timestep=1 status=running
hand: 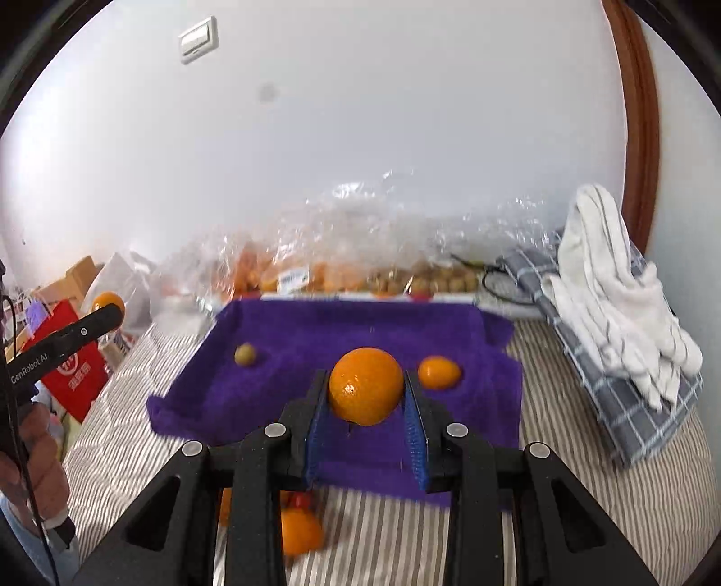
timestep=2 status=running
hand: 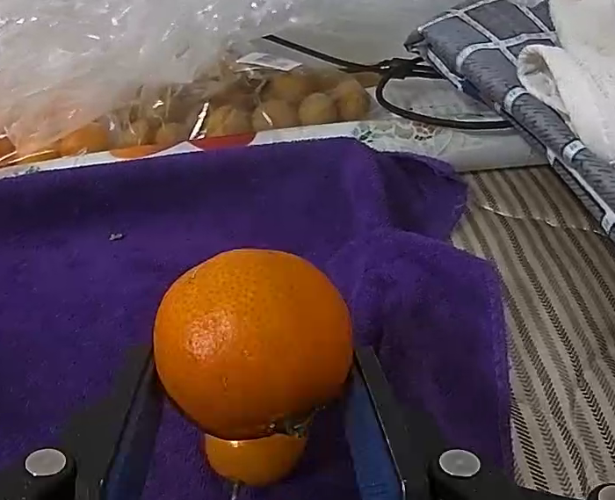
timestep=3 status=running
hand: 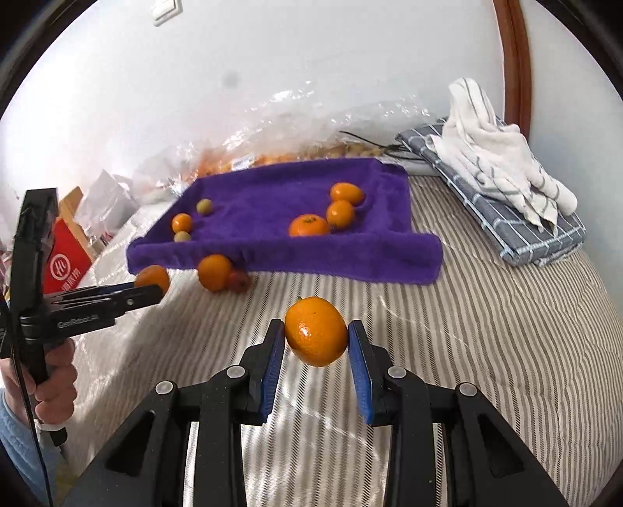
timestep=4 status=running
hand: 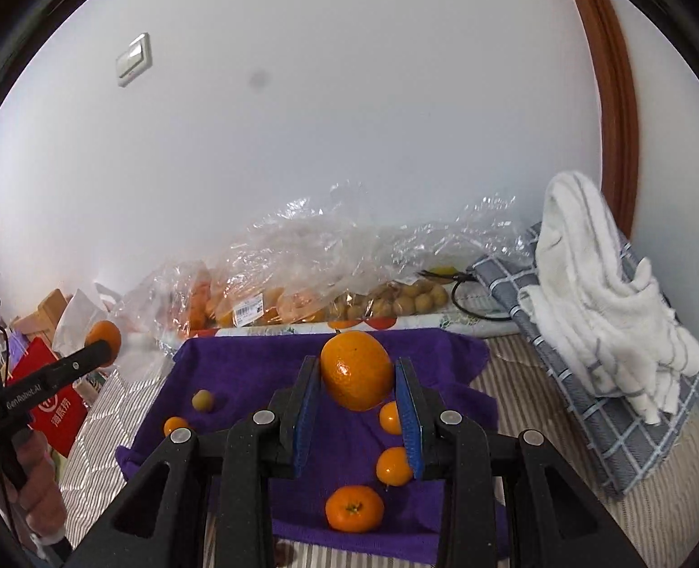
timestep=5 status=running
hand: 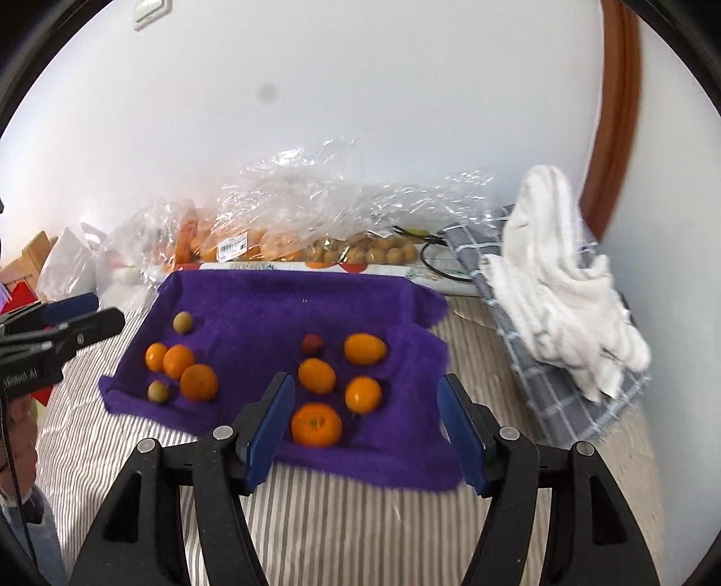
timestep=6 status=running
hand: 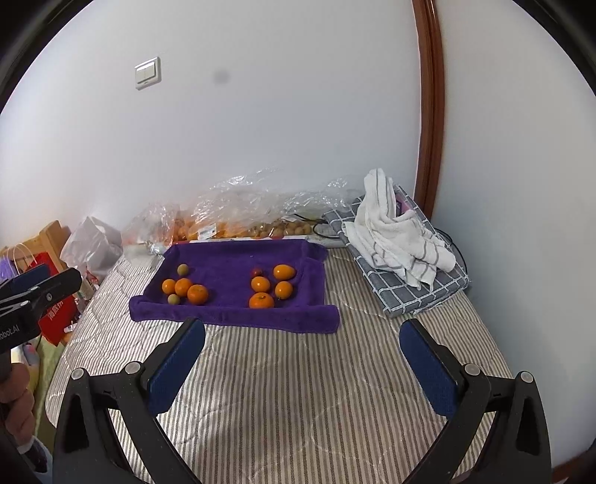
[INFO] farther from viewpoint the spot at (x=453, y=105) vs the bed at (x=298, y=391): The spot at (x=453, y=105)
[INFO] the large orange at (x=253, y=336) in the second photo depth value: 10 cm
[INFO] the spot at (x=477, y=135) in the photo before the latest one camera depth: 35 cm
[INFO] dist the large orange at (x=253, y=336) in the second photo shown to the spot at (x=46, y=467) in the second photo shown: 4 cm
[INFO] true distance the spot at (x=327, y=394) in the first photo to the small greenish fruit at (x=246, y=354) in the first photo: 24 cm
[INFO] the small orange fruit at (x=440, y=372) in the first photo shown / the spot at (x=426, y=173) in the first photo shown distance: 31 cm
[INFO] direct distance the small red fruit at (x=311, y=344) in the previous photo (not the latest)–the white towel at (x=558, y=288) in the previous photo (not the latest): 26 cm
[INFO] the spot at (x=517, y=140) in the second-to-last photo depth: 35 cm
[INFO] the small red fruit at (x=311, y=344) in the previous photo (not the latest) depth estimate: 28 cm
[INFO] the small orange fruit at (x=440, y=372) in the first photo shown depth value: 25 cm
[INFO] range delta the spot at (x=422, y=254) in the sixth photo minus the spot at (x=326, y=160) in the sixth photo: -20 cm
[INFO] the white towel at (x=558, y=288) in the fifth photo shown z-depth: 23 cm
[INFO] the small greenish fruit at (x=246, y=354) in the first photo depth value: 31 cm
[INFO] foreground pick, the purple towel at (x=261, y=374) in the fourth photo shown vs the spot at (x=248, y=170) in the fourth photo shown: The purple towel at (x=261, y=374) in the fourth photo shown
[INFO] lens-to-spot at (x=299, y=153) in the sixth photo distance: 58 cm
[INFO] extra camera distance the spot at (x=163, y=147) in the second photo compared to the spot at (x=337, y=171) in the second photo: 4 cm
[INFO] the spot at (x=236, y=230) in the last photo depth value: 57 cm
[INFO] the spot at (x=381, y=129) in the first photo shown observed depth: 37 cm
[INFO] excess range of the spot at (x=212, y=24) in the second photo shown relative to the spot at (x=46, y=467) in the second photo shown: 19 cm
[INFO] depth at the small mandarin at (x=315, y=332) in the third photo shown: 11 cm
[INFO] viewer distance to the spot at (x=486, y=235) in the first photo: 32 cm
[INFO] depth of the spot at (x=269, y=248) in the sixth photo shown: 52 cm
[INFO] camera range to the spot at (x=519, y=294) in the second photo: 22 cm
